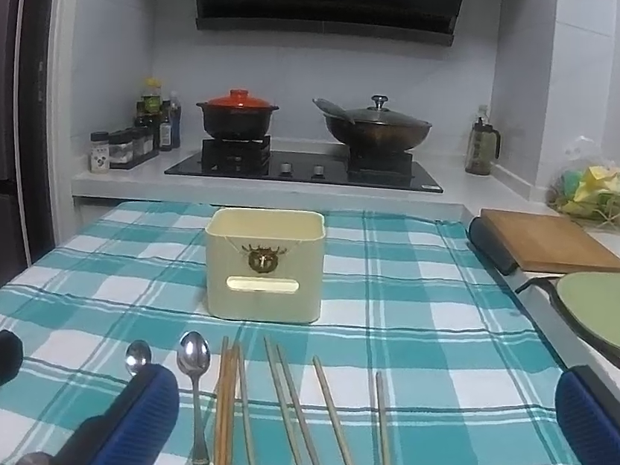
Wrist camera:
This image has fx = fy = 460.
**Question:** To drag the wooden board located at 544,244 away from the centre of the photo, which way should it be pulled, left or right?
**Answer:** right

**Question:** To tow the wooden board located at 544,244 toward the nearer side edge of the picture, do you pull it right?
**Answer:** yes

